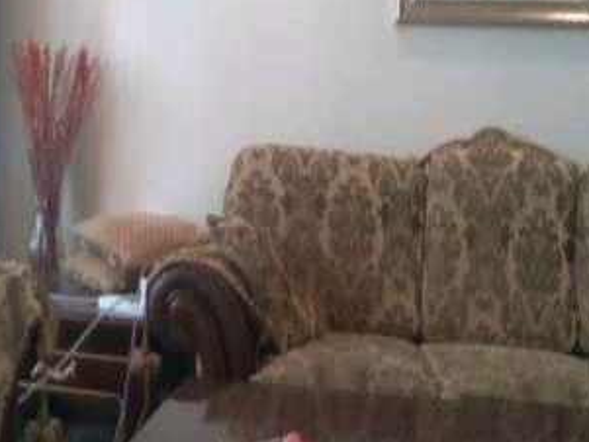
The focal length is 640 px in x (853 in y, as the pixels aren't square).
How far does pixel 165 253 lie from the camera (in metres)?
2.295

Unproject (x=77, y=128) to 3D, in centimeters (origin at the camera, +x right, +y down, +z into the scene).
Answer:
(-95.6, -30.7, 272.2)

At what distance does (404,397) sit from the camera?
4.559 ft

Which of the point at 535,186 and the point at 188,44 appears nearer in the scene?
the point at 535,186

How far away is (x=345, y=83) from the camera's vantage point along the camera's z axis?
2736 millimetres

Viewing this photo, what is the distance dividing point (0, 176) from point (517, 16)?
2.305m

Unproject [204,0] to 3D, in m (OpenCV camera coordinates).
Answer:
(-0.400, -0.717, 2.775)

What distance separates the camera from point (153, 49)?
2795 millimetres

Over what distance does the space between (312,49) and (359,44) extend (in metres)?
0.196

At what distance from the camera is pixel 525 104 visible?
2687 millimetres

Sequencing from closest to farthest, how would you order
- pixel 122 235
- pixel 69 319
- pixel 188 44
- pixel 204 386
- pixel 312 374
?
pixel 204 386 < pixel 312 374 < pixel 69 319 < pixel 122 235 < pixel 188 44

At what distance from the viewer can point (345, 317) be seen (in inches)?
92.81

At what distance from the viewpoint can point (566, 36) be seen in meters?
2.674

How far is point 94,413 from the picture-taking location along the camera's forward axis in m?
2.035

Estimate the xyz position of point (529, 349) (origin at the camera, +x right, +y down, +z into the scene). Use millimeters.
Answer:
(778, 324, 2198)

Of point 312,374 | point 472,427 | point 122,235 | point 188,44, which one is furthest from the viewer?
point 188,44

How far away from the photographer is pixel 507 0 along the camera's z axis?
8.781ft

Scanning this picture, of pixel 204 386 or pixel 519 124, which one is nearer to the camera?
pixel 204 386

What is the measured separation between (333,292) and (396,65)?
32.00 inches

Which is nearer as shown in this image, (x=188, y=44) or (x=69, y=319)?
(x=69, y=319)

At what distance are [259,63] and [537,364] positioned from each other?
4.761 feet

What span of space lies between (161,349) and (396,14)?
4.868ft

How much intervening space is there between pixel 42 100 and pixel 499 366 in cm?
194.7
